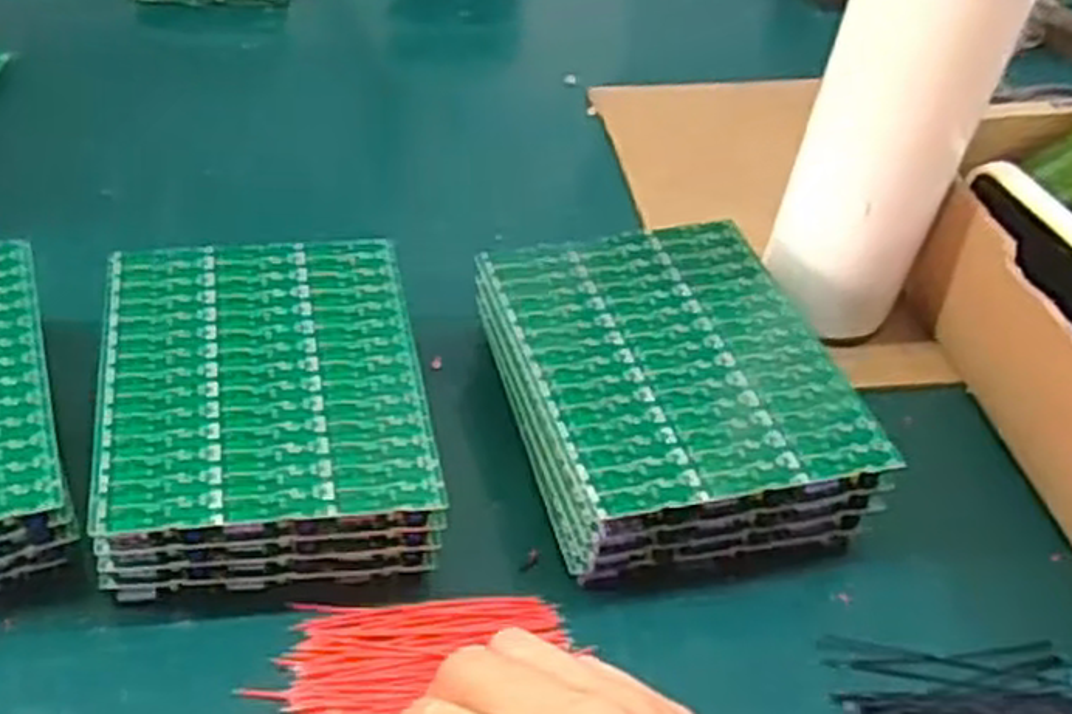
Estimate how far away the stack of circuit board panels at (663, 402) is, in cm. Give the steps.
Endpoints: (538, 491), (890, 437)
Physical size: about 15.3 cm
Size in the image = sqrt((890 - 538)^2 + (491 - 437)^2) = 356 px
Focal length: about 1080 px
Depth = focal length * physical size / size in the image = 1080 * 15.3 / 356 = 46.4 cm
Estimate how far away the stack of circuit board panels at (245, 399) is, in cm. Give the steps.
Endpoints: (265, 244), (265, 589)
Physical size: about 14.3 cm
Size in the image = 589 - 244 = 345 px
Depth = focal length * physical size / size in the image = 1080 * 14.3 / 345 = 44.8 cm
